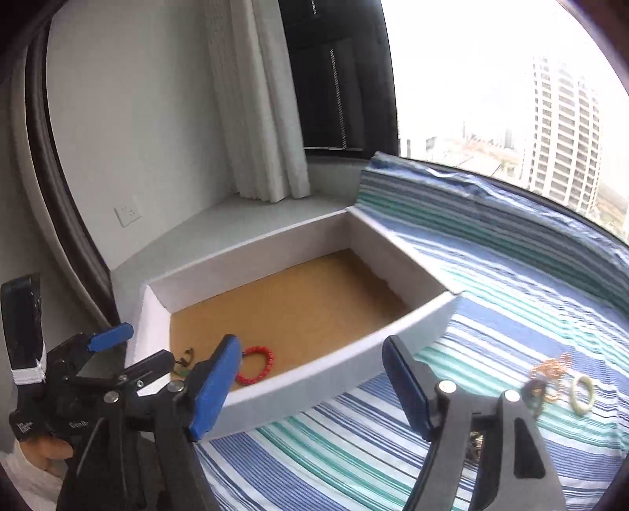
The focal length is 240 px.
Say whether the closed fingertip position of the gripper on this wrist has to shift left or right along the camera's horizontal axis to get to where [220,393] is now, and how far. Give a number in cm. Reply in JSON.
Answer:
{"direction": "left", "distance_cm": 4.0}

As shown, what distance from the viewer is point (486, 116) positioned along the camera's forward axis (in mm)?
460

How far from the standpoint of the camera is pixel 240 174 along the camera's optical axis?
899 millimetres

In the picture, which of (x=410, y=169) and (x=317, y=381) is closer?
(x=317, y=381)

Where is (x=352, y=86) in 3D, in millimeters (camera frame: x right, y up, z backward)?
(142, 638, -651)

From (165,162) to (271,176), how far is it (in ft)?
1.445

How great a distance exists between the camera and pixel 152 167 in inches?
28.22

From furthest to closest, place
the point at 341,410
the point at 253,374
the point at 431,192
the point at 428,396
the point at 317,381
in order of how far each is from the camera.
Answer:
the point at 431,192, the point at 253,374, the point at 341,410, the point at 317,381, the point at 428,396

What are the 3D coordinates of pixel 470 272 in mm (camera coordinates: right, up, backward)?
(349, -4, -447)

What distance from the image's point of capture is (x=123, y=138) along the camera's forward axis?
0.576 metres

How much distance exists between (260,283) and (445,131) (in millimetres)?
708

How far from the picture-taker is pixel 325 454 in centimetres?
23.9

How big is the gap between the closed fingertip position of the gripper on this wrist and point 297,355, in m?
0.255

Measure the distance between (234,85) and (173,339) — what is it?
0.828m

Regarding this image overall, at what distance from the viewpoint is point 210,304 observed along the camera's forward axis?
480 millimetres

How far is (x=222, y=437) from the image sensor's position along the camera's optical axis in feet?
0.862

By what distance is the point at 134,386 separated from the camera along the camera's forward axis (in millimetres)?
112

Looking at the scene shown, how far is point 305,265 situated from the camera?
53.8 centimetres

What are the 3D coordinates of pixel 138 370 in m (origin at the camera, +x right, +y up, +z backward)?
(-0.117, -0.068, -0.122)

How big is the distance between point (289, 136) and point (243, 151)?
0.202 meters

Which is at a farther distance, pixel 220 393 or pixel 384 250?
pixel 384 250

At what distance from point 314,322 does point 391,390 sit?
0.175 meters

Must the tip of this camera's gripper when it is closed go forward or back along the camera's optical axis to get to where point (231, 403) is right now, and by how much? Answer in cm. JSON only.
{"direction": "forward", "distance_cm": 8.6}

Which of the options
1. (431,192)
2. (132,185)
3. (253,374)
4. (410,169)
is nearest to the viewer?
(253,374)

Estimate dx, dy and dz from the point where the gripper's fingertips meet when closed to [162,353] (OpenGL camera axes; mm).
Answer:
(-107, -23, -12)

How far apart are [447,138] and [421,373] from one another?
78.5 centimetres

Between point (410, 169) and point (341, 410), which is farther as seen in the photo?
point (410, 169)
